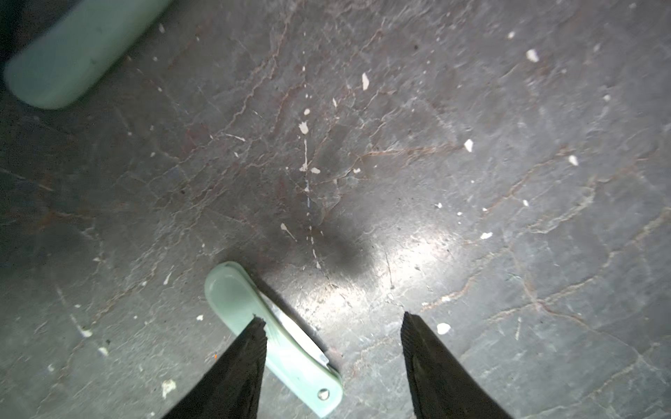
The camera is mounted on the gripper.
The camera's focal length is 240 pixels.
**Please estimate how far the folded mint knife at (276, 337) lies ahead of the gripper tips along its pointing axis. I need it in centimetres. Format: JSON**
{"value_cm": 1.6}

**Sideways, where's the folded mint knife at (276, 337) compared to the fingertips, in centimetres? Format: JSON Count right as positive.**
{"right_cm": -3.0}

